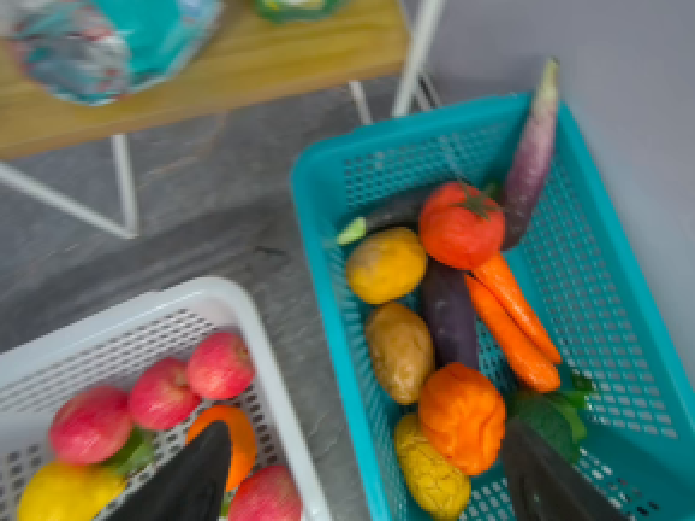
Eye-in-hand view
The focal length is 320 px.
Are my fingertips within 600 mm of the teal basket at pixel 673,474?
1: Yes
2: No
1

